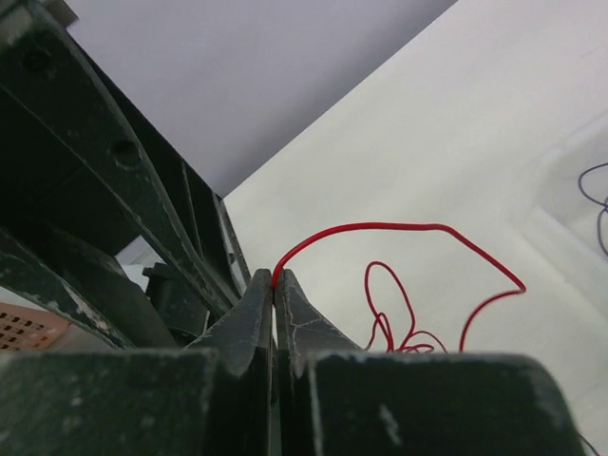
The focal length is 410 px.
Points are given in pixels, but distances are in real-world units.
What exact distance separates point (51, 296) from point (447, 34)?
2.084 feet

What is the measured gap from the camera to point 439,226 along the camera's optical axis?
0.442 m

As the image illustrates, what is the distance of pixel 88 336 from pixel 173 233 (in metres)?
0.694

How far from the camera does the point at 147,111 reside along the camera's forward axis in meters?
0.612

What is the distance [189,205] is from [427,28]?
60.9cm

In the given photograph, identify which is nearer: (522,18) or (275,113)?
(522,18)

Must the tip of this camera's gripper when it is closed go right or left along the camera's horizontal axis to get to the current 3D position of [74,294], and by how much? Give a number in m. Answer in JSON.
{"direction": "left", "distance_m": 0.063}

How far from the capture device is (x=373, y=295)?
442 millimetres

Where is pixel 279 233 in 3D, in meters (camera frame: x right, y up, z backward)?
(-0.035, -0.007, -0.576)

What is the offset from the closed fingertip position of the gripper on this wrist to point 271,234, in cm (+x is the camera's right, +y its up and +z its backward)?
(-3.6, 0.9, -43.6)

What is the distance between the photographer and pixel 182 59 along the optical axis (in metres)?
0.586

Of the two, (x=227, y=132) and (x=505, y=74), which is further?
(x=227, y=132)

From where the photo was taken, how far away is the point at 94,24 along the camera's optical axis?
520 mm

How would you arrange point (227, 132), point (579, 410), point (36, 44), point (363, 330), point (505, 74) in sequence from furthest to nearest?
point (227, 132) > point (505, 74) > point (363, 330) > point (579, 410) > point (36, 44)

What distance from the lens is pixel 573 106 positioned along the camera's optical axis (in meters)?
0.433

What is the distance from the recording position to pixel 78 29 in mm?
518

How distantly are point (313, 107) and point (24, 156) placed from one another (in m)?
0.620

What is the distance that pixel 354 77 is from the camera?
699mm

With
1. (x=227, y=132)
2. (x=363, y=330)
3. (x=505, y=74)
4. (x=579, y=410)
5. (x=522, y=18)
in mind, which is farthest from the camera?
(x=227, y=132)

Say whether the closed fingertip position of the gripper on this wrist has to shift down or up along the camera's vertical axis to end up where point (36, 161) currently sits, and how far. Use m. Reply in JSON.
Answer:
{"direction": "up", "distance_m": 0.039}

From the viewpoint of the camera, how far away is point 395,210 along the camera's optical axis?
48.7cm

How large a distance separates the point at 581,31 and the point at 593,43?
0.086 ft

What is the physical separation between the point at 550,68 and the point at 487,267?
0.251 metres

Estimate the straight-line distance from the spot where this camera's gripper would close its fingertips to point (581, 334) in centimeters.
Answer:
29.2

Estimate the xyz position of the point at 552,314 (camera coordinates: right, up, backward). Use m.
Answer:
(0.200, -0.070, -0.343)

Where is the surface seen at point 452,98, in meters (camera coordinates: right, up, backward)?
(0.187, 0.164, -0.531)

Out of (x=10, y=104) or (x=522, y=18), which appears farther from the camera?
(x=522, y=18)
